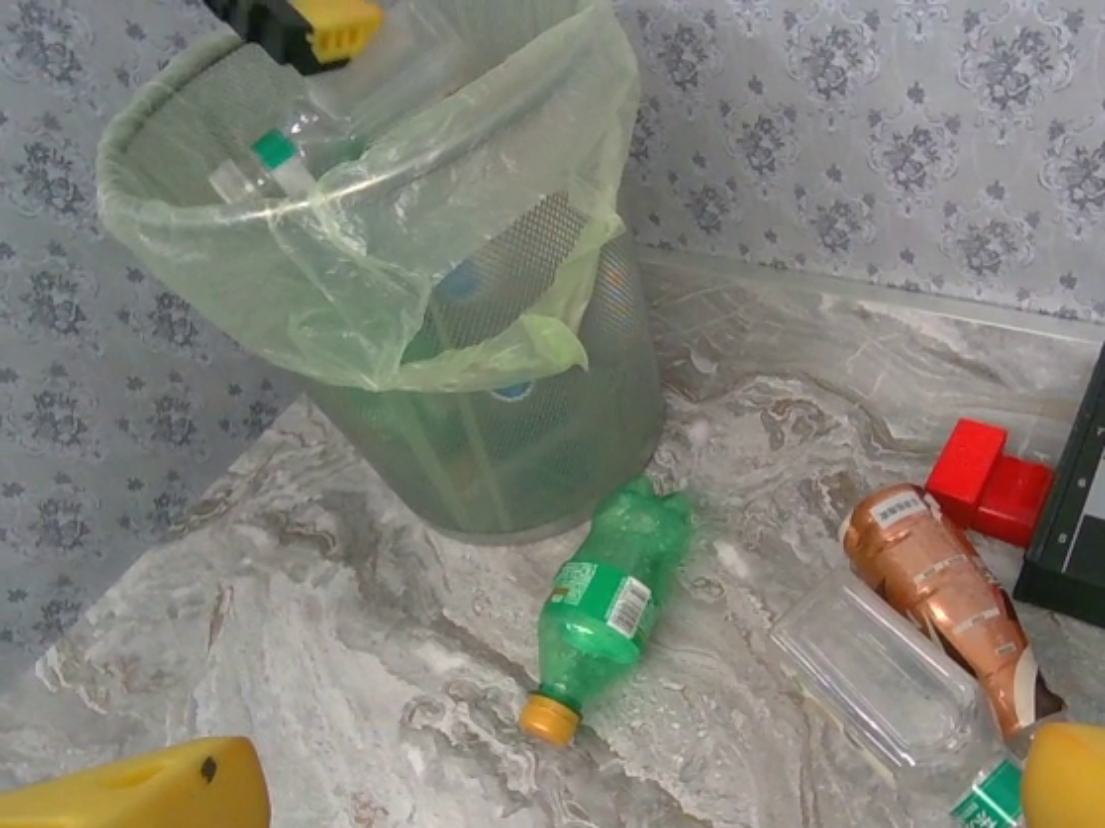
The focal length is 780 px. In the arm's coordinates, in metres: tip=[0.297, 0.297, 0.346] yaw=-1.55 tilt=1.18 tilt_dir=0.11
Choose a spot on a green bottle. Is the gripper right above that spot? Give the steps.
Green bottle: at (616, 599)
Spot straight below the gripper: below the image
Offset right in the image ≈ -0.073 m
Offset up in the image ≈ 0.197 m
Image right, in the arm's axes = (cos(yaw), sin(yaw)) = (cos(-1.55), sin(-1.55)) = (0.021, -1.000)
Image up, in the arm's axes = (-sin(yaw), cos(yaw)) = (1.000, 0.021)
Move = offset right * image right + offset up * image up = -0.073 * (0.021, -1.000) + 0.197 * (1.000, 0.021) = (0.195, 0.077) m
Target = tip + move = (0.297, 0.297) + (0.195, 0.077) = (0.492, 0.374) m
Distance to move = sqrt(0.195^2 + 0.077^2) = 0.210 m
Lined up (within 0.02 m)? 0.210 >= 0.02, so no
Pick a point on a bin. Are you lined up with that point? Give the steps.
Bin: at (496, 436)
Spot straight below the gripper: below the image
Offset right in the image ≈ -0.127 m
Offset up in the image ≈ 0.276 m
Image right, in the arm's axes = (cos(yaw), sin(yaw)) = (cos(-1.55), sin(-1.55)) = (0.021, -1.000)
Image up, in the arm's axes = (-sin(yaw), cos(yaw)) = (1.000, 0.021)
Move = offset right * image right + offset up * image up = -0.127 * (0.021, -1.000) + 0.276 * (1.000, 0.021) = (0.273, 0.133) m
Target = tip + move = (0.297, 0.297) + (0.273, 0.133) = (0.570, 0.430) m
Distance to move = sqrt(0.273^2 + 0.133^2) = 0.304 m
Lined up (within 0.02 m)? 0.304 >= 0.02, so no
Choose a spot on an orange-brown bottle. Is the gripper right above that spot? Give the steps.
Orange-brown bottle: at (951, 595)
Spot straight below the gripper: below the image
Offset right in the image ≈ 0.098 m
Offset up in the image ≈ 0.173 m
Image right, in the arm's axes = (cos(yaw), sin(yaw)) = (cos(-1.55), sin(-1.55)) = (0.021, -1.000)
Image up, in the arm's axes = (-sin(yaw), cos(yaw)) = (1.000, 0.021)
Move = offset right * image right + offset up * image up = 0.098 * (0.021, -1.000) + 0.173 * (1.000, 0.021) = (0.175, -0.094) m
Target = tip + move = (0.297, 0.297) + (0.175, -0.094) = (0.472, 0.203) m
Distance to move = sqrt(0.175^2 + (-0.094)^2) = 0.199 m
Lined up (within 0.02 m)? 0.199 >= 0.02, so no
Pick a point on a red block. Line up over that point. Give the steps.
Red block: at (987, 476)
Spot straight below the gripper: below the image
Offset right in the image ≈ 0.145 m
Offset up in the image ≈ 0.263 m
Image right, in the arm's axes = (cos(yaw), sin(yaw)) = (cos(-1.55), sin(-1.55)) = (0.021, -1.000)
Image up, in the arm's axes = (-sin(yaw), cos(yaw)) = (1.000, 0.021)
Move = offset right * image right + offset up * image up = 0.145 * (0.021, -1.000) + 0.263 * (1.000, 0.021) = (0.266, -0.139) m
Target = tip + move = (0.297, 0.297) + (0.266, -0.139) = (0.563, 0.158) m
Distance to move = sqrt(0.266^2 + (-0.139)^2) = 0.300 m
Already lined up (within 0.02 m)? 0.300 >= 0.02, so no
